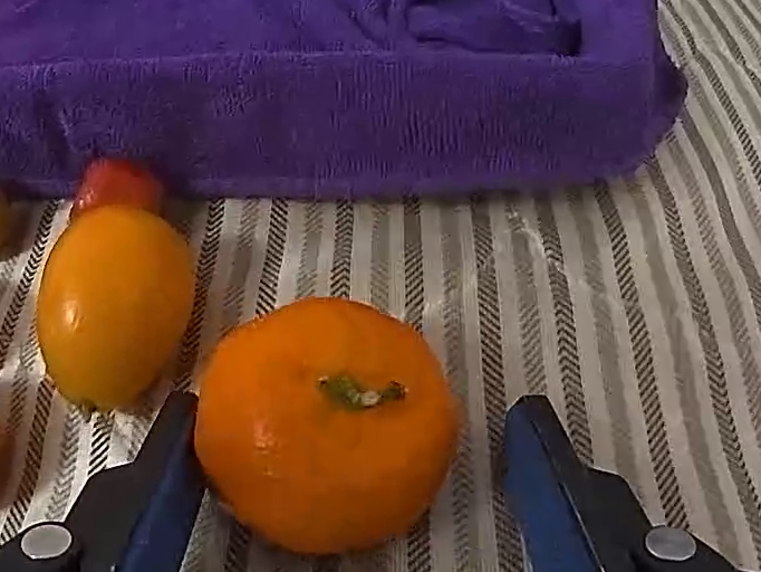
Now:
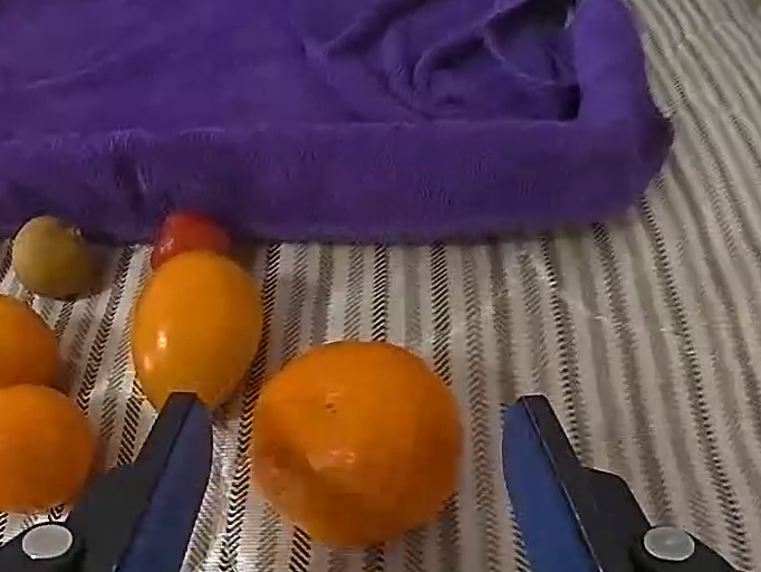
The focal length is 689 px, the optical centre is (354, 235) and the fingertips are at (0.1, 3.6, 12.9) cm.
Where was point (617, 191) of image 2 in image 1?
[626, 144]
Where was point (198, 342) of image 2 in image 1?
[114, 316]
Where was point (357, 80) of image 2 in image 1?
[327, 13]
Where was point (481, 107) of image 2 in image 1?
[468, 44]
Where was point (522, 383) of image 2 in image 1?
[512, 373]
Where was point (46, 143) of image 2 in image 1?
out of view
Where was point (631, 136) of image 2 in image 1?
[642, 76]
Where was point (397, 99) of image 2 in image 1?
[371, 35]
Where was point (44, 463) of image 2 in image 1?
out of view
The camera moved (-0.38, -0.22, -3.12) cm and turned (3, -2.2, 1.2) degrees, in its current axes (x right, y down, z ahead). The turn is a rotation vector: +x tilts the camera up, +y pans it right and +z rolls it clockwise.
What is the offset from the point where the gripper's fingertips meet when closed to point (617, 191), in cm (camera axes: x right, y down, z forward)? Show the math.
Same point in image 1: (626, 144)
Lens distortion: significant, but it mostly cancels in the depth
Corrected for the turn = (626, 144) rotated by (-3, 2.2, -1.2) degrees = (654, 173)
Shift in x = 654 − 617 = 37 px
Pixels from centre = 654 − 354 = 300 px
Depth = (focal length × move right − pixels from centre × move ahead) / shift = (689 × (-0.38) − 300 × (-3.12)) / 37 = (-261.82 − (-936)) / 37 = 674.18 / 37 = 18.2 cm
Right of the camera ≈ 7.3 cm
Down from the camera ≈ -1.2 cm
From the fingertips = (right, down, depth) − fingertips = (7.3, -1.2, 18.2) − (0.1, 3.6, 12.9) = (7.2, -4.8, 5.3) cm
Is that point where the fingertips would close? no
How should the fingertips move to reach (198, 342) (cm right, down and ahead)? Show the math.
Same point in image 1: (114, 316)
Lens distortion: too large to triangulate
Estimated depth ≈ 15.3 cm
Right of the camera = (x − centre x) × depth / focal length = (198 − 354) × 15.3 / 689 = -3.5 cm
Down from the camera = (y − centre y) × depth / focal length = (342 − 235) × 15.3 / 689 = 2.4 cm
From the fingertips = (right, down, depth) − fingertips = (-3.5, 2.4, 15.3) − (0.1, 3.6, 12.9) = (-3.6, -1.2, 2.4) cm
Is that point where the fingertips would close? no
